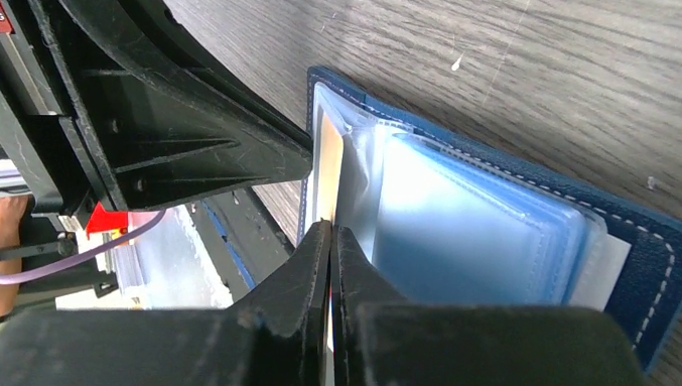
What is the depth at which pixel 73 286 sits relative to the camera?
1.405m

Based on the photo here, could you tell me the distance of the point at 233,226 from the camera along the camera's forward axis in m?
0.323

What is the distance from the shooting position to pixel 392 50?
5.95 inches

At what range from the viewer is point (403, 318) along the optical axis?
3.3 centimetres

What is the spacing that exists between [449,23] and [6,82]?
5.36 inches

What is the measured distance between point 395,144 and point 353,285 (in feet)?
0.191

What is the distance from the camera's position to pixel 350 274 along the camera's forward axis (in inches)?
3.76

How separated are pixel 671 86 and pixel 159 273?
632mm

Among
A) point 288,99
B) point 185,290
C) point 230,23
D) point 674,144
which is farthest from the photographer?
point 185,290

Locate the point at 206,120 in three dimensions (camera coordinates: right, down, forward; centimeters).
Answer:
(-5.2, -2.8, 16.6)

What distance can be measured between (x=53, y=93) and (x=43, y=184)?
0.120ft

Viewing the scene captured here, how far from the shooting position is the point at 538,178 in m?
0.107

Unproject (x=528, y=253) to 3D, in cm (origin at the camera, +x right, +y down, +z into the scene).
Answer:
(4.4, 1.4, 10.4)

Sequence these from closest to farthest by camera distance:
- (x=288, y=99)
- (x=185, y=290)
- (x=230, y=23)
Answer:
(x=288, y=99) → (x=230, y=23) → (x=185, y=290)

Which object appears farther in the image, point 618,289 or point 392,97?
point 392,97

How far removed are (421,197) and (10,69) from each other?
130 millimetres

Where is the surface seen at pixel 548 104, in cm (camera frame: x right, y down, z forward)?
(5.1, -2.2, 10.7)

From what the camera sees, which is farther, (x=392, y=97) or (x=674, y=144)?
(x=392, y=97)

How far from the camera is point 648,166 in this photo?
91 mm

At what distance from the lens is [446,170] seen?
0.395 ft

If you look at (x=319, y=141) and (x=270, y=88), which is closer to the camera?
(x=319, y=141)

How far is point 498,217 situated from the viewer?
109mm

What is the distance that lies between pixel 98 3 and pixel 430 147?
11.0cm
